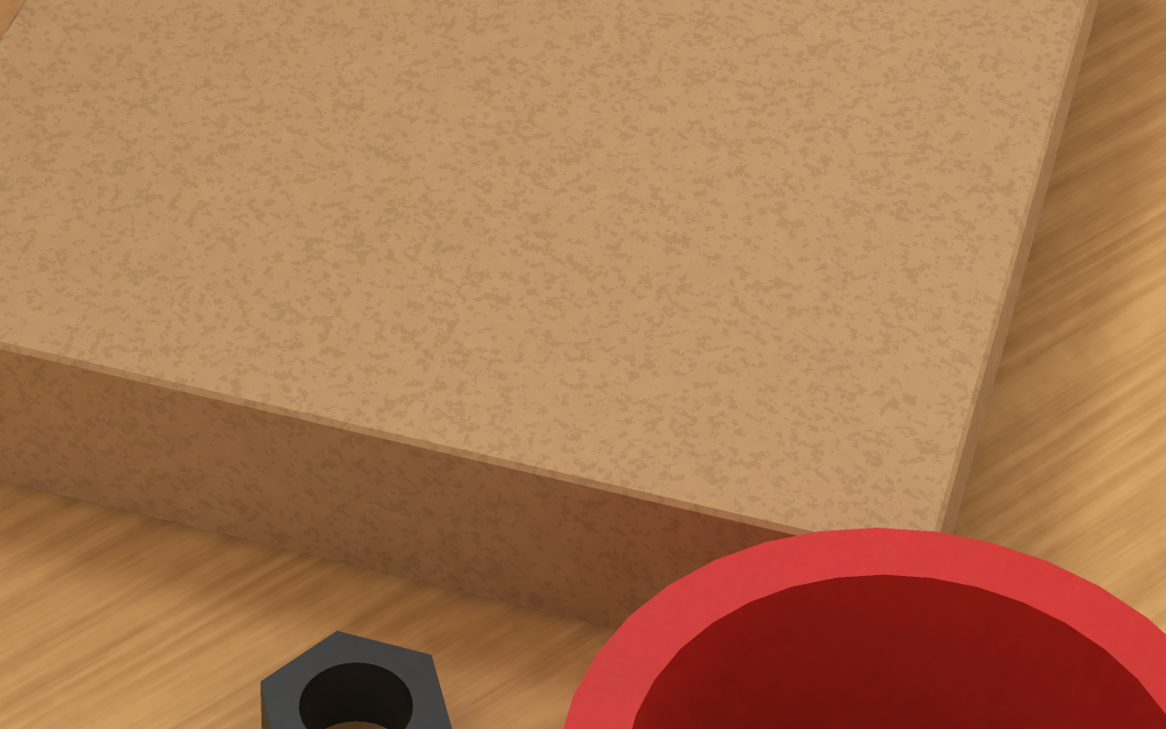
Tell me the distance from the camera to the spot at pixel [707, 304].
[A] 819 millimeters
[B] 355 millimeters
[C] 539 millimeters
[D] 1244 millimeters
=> C
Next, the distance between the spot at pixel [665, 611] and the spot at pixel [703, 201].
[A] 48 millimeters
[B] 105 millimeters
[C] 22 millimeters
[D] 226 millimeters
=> B
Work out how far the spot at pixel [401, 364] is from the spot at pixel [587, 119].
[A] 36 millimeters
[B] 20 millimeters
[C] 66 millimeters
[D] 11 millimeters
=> C
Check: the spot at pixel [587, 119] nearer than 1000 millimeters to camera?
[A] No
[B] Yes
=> B
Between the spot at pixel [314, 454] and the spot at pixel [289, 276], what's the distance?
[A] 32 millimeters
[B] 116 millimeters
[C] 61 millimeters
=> A
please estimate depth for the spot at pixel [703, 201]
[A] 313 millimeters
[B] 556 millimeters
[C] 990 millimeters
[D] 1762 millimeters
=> B
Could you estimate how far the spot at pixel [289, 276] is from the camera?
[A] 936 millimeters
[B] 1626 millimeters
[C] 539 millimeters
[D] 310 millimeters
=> C
